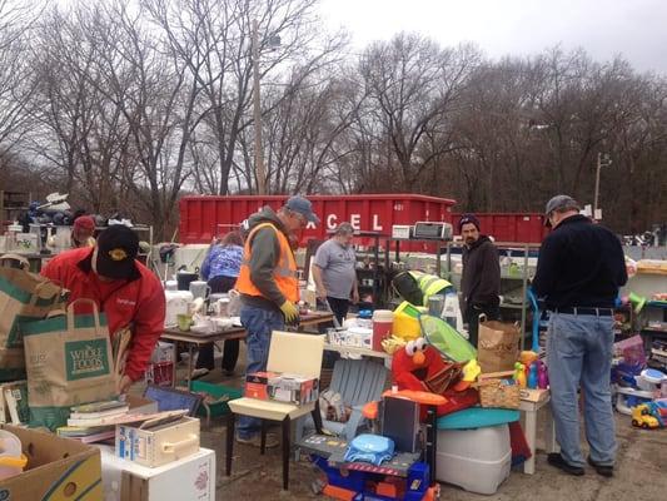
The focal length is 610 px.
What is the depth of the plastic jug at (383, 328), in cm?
416.0
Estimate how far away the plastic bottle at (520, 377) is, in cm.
398.0
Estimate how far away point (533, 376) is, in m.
4.12
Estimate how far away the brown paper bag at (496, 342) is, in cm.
391.8
